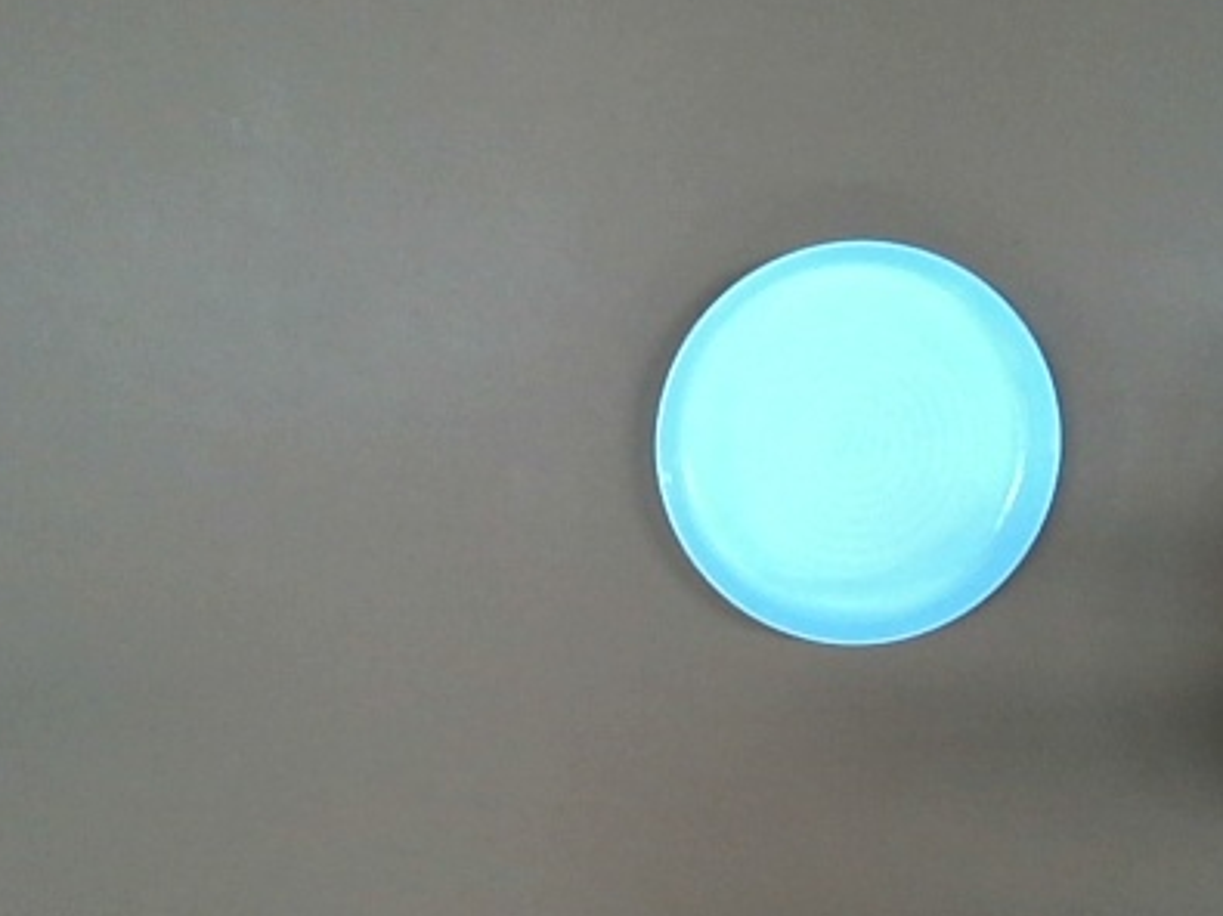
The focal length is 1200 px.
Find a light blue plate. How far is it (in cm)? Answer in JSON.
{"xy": [862, 403], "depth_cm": 56.3}
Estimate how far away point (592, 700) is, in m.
0.592
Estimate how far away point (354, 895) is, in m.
0.609
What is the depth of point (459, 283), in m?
0.567
